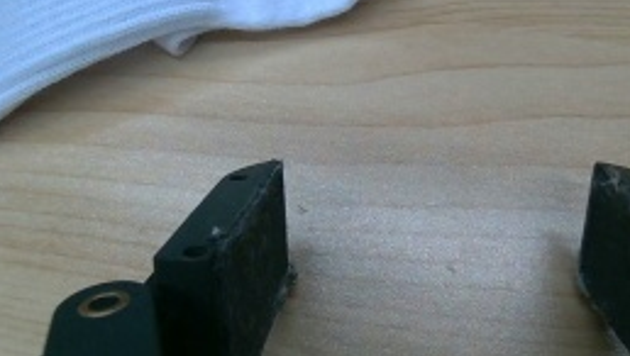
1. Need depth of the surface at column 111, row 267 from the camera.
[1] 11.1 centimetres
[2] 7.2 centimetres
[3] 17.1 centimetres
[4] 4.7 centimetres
[1] 11.1 centimetres
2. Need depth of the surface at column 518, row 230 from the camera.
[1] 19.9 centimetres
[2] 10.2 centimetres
[2] 10.2 centimetres
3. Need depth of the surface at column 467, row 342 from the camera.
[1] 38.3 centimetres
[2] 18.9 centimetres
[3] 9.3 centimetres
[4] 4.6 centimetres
[3] 9.3 centimetres
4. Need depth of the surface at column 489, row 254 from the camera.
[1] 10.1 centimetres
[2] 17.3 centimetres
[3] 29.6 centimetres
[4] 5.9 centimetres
[1] 10.1 centimetres
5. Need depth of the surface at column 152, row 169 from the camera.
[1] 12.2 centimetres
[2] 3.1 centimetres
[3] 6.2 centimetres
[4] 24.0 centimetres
[1] 12.2 centimetres
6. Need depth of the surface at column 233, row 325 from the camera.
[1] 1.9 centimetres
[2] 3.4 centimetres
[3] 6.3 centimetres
[3] 6.3 centimetres
